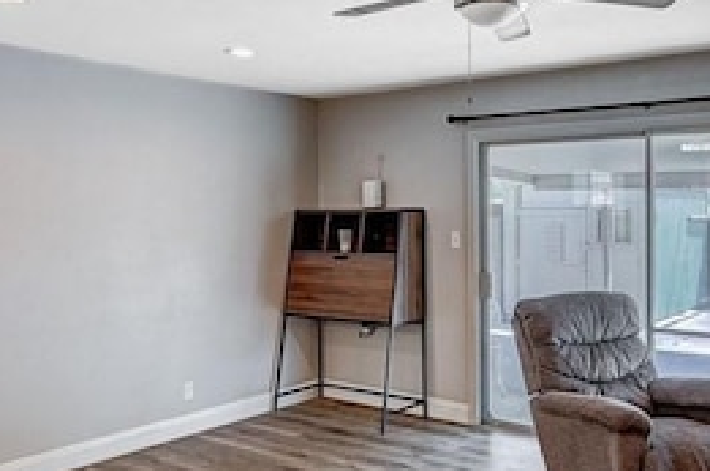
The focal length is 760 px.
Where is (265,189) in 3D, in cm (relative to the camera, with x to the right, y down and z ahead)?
(-65, -36, 586)

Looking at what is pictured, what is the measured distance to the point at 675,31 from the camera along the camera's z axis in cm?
370

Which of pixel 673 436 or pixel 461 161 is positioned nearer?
pixel 673 436

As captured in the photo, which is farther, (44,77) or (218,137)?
(218,137)

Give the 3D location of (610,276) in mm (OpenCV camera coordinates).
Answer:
(1655, 258, 4716)

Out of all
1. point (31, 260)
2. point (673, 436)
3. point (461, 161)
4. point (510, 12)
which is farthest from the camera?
point (461, 161)

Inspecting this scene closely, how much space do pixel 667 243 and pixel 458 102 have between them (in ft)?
5.85

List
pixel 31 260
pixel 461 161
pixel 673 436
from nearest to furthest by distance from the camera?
pixel 673 436 < pixel 31 260 < pixel 461 161

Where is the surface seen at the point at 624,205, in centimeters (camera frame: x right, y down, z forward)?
(172, -19, 465)

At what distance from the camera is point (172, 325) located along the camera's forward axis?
208 inches

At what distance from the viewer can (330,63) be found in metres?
4.64

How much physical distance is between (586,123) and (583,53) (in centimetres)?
55

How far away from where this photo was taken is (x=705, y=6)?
3.25 metres

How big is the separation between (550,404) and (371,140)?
113 inches

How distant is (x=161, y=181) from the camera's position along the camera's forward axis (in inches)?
205

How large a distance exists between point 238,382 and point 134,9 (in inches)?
119

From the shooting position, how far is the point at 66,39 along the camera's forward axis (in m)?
4.17

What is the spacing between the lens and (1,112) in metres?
4.40

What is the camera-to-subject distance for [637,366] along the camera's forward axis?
13.5 feet

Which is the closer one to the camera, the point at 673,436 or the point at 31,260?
the point at 673,436

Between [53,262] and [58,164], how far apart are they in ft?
1.88

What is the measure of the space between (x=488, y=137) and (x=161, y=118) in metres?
2.20

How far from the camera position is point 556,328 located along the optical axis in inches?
155
